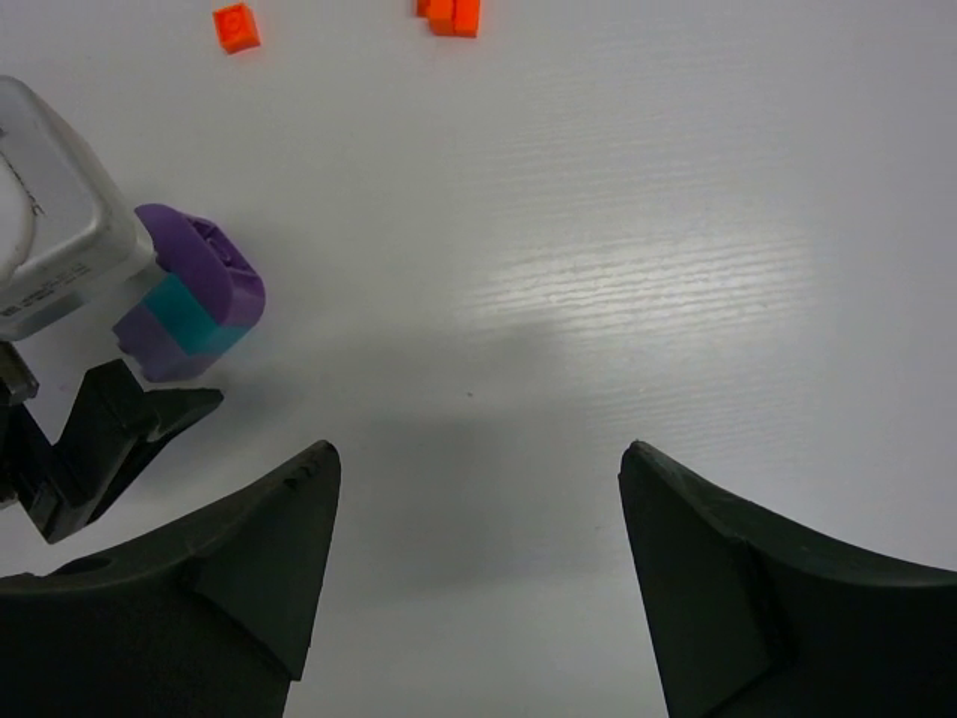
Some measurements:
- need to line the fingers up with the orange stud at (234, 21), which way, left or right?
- left
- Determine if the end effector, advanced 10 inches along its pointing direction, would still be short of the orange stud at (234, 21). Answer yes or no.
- no
